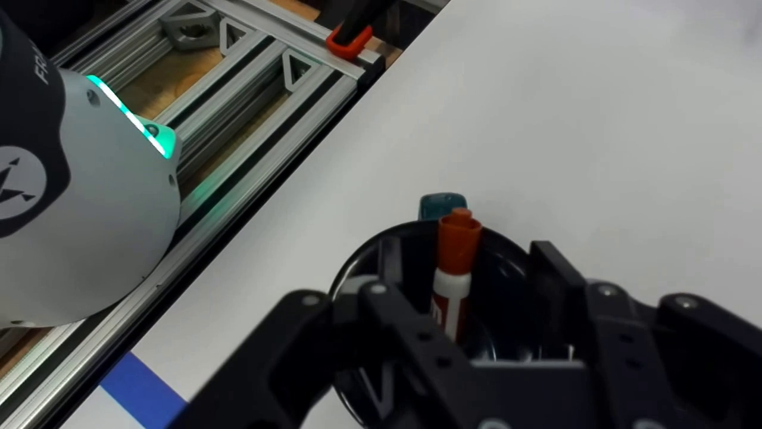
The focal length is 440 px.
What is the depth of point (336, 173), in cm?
33.1
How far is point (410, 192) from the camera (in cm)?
32.3
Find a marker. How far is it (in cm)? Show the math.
Location: (459, 234)
Endpoints: (436, 270), (470, 276)
Apparent size = √((470 − 436)² + (276 − 270)²) = 35 px
True size ≈ 1.5 cm
Distance from the camera = focal length × true size / apparent size = 440 × 1.5 / 35 = 18.9 cm
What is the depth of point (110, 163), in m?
0.24
